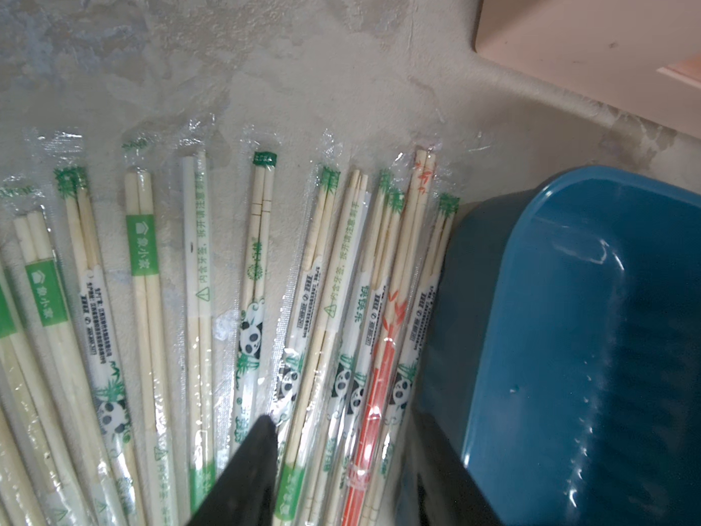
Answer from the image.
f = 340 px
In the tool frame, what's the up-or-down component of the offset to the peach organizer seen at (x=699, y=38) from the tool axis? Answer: up 0.095 meters
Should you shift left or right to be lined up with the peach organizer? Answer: right
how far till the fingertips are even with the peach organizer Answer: ~0.104 meters
